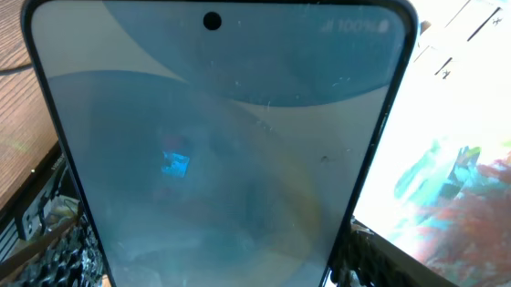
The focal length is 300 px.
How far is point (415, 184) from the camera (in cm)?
119.8
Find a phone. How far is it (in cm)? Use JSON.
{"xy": [220, 85], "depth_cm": 6.3}
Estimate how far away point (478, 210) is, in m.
1.238
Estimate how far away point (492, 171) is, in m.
1.108
